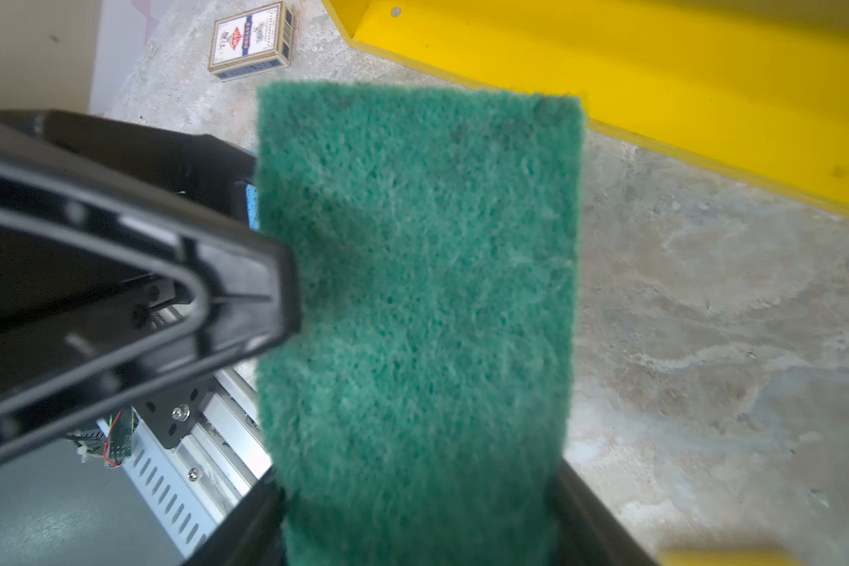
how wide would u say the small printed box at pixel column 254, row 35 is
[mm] 64mm.
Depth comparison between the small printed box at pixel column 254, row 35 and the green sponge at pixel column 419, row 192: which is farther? The small printed box.
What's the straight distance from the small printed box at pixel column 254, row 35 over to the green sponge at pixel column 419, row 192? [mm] 391mm.
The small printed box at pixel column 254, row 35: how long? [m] 0.091m.
